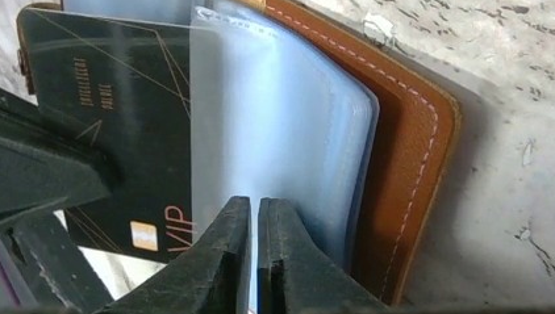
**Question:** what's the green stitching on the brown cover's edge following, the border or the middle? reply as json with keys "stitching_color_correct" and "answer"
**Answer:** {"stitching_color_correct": false, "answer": "the stitching isn't green, it's a pale pinkish colour, and it follows the border"}

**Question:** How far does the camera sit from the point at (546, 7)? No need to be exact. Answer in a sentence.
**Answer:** The distance from the camera to the point at (546, 7) is 4 in.

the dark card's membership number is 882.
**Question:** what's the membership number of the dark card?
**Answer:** it's 882

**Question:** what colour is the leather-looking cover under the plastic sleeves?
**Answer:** it's brown.

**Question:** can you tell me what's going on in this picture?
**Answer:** a gripper is over a brown stitched card holder with clear plastic sleeves and a dark vip card, on a pale speckled surface.

